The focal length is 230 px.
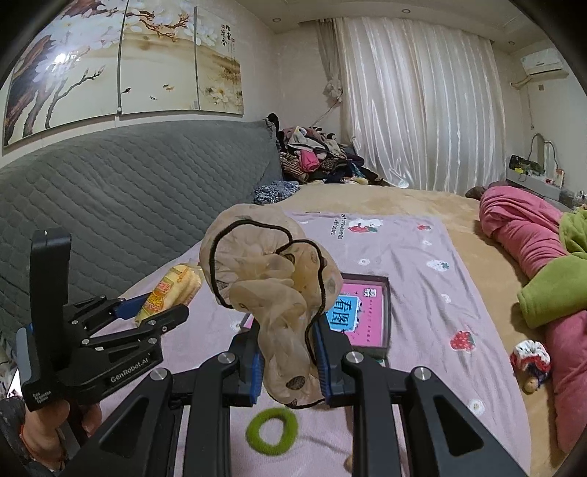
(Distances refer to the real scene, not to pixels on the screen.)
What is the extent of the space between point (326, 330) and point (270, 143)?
6.166 ft

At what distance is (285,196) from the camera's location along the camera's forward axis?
144.8 cm

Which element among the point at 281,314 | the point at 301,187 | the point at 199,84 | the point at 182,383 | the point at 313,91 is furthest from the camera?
the point at 313,91

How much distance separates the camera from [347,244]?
75.0cm

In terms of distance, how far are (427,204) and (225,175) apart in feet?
3.866

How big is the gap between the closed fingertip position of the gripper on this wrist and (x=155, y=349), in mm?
104

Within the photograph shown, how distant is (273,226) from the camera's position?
10.4cm

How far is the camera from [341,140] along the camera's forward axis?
2407mm

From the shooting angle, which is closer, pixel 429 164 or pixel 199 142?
pixel 199 142

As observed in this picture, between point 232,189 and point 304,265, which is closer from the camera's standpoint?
point 304,265

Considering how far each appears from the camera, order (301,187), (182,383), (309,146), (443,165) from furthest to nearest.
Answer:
1. (443,165)
2. (309,146)
3. (301,187)
4. (182,383)

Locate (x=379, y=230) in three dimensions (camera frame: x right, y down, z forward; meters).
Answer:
(0.343, -0.101, 0.827)

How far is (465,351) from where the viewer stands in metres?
0.314

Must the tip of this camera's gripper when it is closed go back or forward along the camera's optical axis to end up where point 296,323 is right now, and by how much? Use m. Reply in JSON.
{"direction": "back", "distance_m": 0.040}

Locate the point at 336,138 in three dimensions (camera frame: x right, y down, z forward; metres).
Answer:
(0.539, -1.421, 2.405)

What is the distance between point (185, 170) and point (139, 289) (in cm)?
58.4

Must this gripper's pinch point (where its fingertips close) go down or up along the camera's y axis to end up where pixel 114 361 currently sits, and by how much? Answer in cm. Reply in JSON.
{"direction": "down", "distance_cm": 3.7}

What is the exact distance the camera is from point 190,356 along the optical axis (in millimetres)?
402

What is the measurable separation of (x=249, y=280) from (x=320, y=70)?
307.4 cm

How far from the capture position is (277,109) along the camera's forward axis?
2.248m

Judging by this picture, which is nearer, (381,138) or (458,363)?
(458,363)

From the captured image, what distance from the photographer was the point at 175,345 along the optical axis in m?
0.426

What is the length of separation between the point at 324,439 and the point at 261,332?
0.926ft

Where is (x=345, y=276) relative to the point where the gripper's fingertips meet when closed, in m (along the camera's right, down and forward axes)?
(0.140, 0.015, 0.448)

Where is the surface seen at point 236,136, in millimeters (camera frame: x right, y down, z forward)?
(-364, -785, 1298)

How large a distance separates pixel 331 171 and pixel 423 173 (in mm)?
1236

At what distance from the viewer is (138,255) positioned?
68.9cm
